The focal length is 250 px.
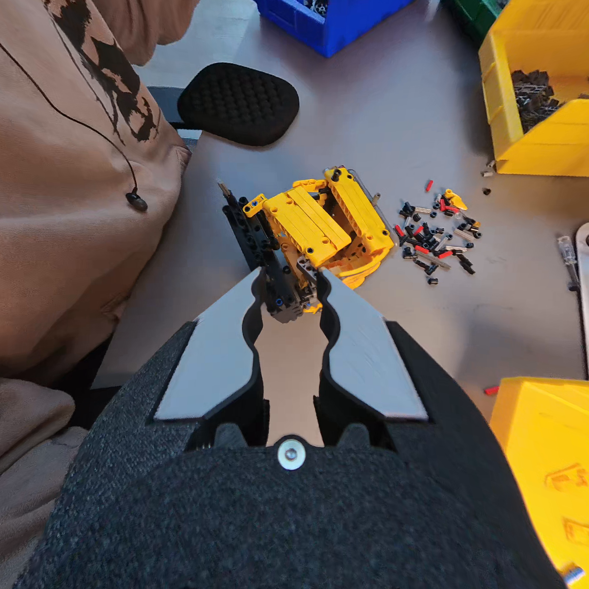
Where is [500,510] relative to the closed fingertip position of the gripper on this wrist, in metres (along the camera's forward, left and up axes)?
(-0.105, -0.039, -0.056)

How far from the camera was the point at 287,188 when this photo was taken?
34.0 cm

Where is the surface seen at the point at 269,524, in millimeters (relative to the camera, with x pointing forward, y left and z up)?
(42, 4, -39)

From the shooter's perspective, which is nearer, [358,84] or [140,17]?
[140,17]

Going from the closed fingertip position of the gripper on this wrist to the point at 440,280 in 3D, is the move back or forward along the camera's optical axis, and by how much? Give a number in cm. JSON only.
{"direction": "forward", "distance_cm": 13.7}

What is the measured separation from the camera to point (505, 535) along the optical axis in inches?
1.74

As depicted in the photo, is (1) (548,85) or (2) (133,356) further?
(1) (548,85)

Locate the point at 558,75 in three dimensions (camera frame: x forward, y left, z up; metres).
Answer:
(0.368, -0.393, 0.326)

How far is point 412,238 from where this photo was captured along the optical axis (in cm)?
30.7

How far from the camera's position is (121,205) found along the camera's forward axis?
0.26 meters

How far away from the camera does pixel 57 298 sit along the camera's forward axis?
233 mm

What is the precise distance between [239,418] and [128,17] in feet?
1.49

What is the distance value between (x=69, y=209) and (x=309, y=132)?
1.029ft

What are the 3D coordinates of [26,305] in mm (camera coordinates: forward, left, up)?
(212, 229, -10)

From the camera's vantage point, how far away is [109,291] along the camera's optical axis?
0.985ft

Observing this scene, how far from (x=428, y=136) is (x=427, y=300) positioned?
24.7 centimetres

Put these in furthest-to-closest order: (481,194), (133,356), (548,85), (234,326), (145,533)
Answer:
1. (548,85)
2. (481,194)
3. (133,356)
4. (234,326)
5. (145,533)

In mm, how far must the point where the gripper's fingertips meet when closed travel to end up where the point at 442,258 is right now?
232

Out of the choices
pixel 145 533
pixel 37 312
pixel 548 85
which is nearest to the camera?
pixel 145 533

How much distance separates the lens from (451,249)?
0.30 metres

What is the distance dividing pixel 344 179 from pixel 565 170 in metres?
0.31

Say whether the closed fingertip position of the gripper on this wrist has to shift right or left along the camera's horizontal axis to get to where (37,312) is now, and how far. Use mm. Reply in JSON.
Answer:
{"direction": "left", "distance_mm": 229}

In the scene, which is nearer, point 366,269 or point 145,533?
point 145,533

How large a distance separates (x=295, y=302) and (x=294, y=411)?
133mm

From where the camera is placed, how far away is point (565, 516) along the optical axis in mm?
214

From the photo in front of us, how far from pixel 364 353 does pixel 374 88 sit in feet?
1.54

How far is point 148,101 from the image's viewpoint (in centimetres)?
31.2
